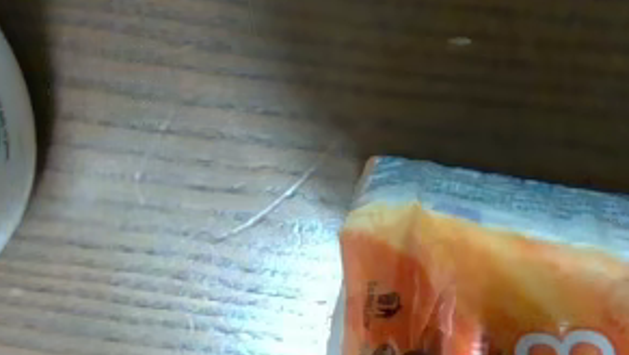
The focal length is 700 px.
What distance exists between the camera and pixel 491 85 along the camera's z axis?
0.336 feet

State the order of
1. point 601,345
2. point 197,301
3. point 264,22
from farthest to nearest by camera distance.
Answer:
point 197,301 > point 264,22 > point 601,345

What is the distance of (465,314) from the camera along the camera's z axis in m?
0.089

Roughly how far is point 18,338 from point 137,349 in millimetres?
21

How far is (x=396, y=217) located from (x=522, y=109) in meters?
0.028

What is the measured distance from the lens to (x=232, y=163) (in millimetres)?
117

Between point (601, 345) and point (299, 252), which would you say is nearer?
point (601, 345)

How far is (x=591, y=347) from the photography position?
0.085m

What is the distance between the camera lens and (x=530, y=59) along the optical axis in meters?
0.100

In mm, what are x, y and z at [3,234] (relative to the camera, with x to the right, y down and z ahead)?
(-46, 9, 119)

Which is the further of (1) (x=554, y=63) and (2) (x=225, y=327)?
(2) (x=225, y=327)

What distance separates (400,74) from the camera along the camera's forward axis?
0.105 meters

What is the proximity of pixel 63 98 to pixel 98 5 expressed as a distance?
1.6 centimetres

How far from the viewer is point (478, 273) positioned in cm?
8.7

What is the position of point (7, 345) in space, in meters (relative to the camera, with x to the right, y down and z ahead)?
(-0.053, 0.030, 0.140)

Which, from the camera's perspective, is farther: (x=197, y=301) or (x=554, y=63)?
(x=197, y=301)

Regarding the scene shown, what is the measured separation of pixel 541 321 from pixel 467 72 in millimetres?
38

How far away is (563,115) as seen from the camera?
0.333ft

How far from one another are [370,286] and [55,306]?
0.217 ft

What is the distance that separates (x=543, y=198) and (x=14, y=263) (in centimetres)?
9.1

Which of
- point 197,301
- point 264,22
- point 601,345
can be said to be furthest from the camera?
point 197,301

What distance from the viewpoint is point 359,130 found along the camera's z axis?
0.110 m

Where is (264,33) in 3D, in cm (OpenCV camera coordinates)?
(-0.7, -2.2, 10.8)
